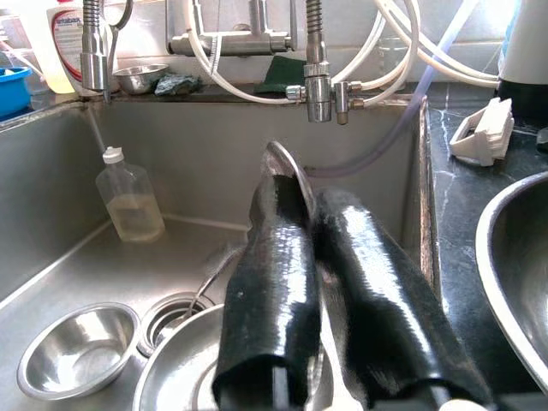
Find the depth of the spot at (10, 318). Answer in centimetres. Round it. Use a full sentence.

The spot at (10, 318) has a depth from the camera of 47 centimetres.

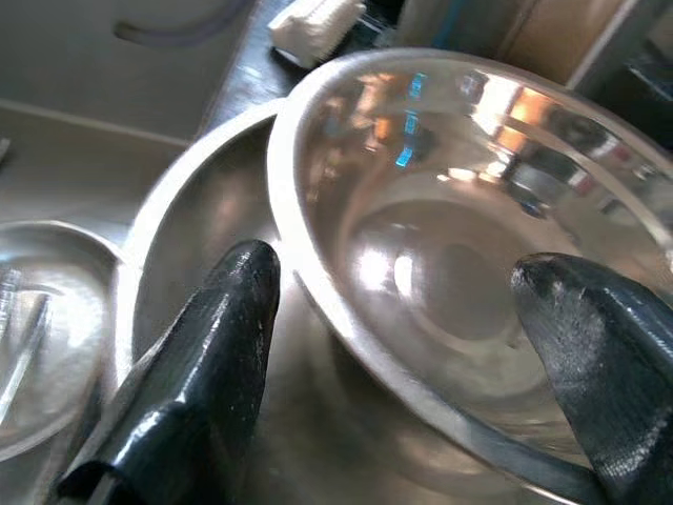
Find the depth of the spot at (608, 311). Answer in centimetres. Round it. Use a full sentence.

The spot at (608, 311) has a depth from the camera of 7 centimetres.

